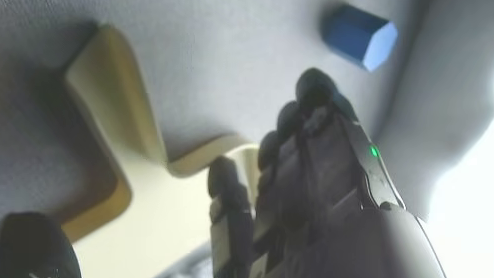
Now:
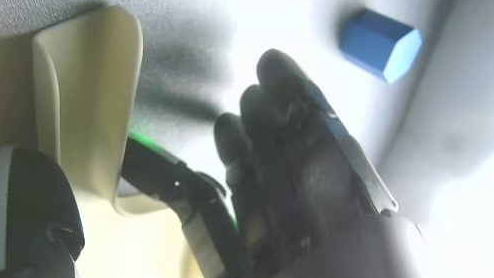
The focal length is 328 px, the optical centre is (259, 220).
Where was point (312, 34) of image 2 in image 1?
[296, 29]
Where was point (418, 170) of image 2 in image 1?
[406, 155]
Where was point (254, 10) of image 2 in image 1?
[242, 10]
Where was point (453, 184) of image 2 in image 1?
[439, 167]
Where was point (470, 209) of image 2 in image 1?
[455, 190]
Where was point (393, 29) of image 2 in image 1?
[370, 23]
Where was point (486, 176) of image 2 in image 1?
[468, 158]
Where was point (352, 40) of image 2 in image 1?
[335, 34]
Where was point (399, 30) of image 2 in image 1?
[375, 23]
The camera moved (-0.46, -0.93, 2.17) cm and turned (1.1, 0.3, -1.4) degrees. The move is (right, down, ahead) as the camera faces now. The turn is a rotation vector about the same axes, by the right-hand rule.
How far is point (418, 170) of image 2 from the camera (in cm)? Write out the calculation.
In image 1: (406, 155)
Lens distortion: small
Corrected for the turn = (406, 155) rotated by (-1.1, -0.3, 1.4) degrees = (405, 165)
Disparity in x = 405 − 418 = -13 px
Pixels from centre = 405 − 259 = 146 px
Depth = (focal length × move right − pixels from centre × move ahead) / disparity = (328 × (-0.46) − 146 × 2.17) / (-13) = (-150.88 − 316.82) / (-13) = -467.7 / (-13) = 36.0 cm
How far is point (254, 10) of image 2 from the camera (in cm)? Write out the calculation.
In image 1: (242, 10)
Lens distortion: small
Corrected for the turn = (242, 10) rotated by (-1.1, -0.3, 1.4) degrees = (245, 18)
Disparity in x = 245 − 254 = -9 px, too small to triangulate
Depth ≈ 15.0 cm
